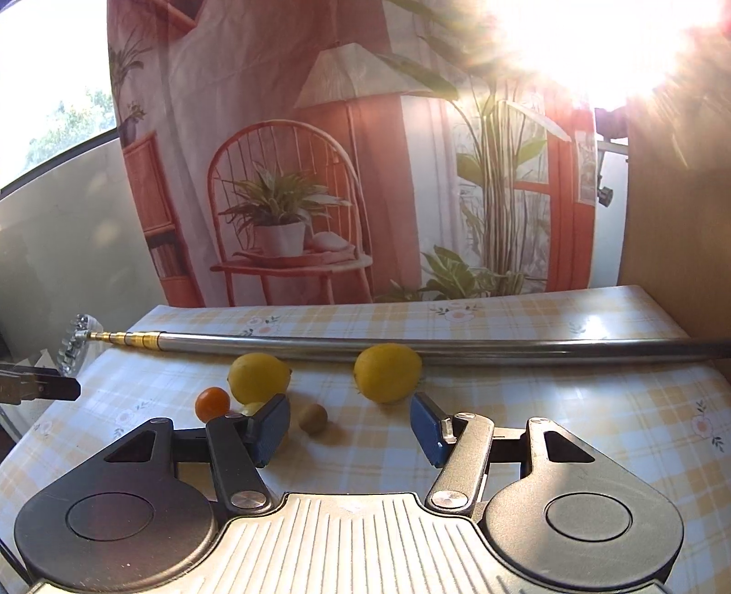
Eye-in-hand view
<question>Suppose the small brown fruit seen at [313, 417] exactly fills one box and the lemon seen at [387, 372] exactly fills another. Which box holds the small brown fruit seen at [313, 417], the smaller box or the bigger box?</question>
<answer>the smaller box</answer>
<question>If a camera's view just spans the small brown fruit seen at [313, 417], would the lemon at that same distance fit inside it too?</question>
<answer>no</answer>
